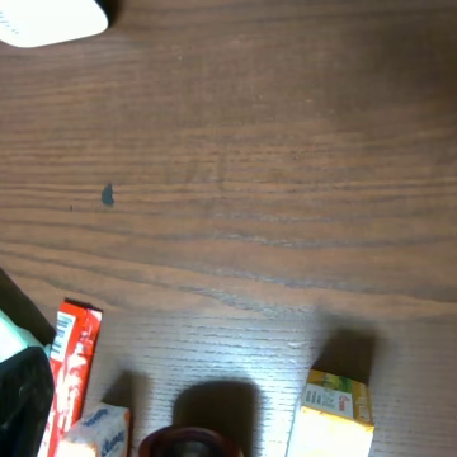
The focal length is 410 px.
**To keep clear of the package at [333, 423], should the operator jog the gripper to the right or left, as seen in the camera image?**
left

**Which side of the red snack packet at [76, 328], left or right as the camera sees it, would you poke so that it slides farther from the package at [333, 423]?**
right

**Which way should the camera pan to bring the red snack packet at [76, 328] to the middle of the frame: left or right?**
left

